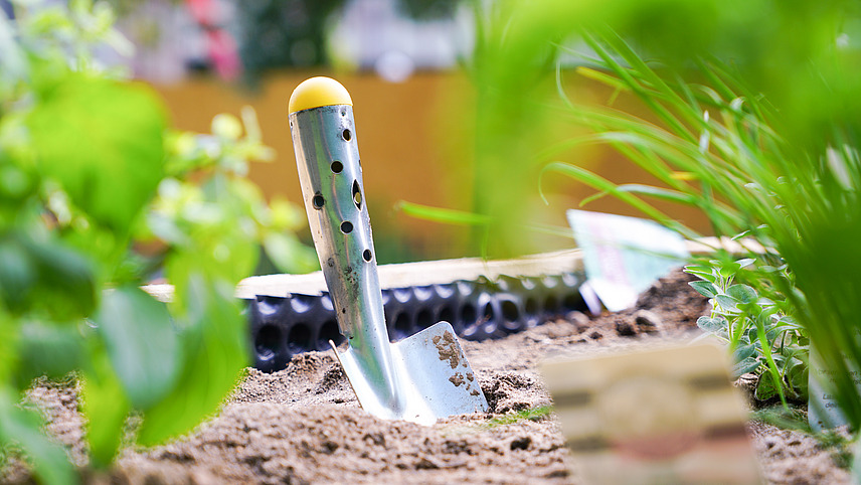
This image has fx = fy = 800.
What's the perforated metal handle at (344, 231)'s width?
About 1.3 in.

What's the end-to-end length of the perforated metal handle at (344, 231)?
About 6.8 in.

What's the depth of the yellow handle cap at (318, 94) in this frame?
About 17.2 in.

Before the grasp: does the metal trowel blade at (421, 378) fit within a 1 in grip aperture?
No.

